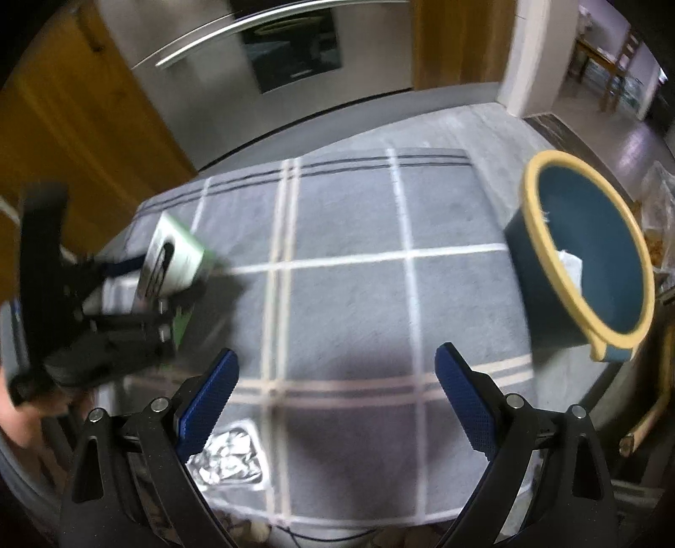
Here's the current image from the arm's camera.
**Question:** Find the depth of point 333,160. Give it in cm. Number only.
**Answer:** 29.3

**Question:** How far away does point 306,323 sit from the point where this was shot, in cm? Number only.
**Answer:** 22.6

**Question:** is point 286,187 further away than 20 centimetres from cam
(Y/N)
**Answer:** Y

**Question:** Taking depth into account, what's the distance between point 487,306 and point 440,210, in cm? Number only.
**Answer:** 10.8

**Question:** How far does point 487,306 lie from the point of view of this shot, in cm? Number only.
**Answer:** 20.5

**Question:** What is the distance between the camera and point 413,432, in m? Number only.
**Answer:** 0.176

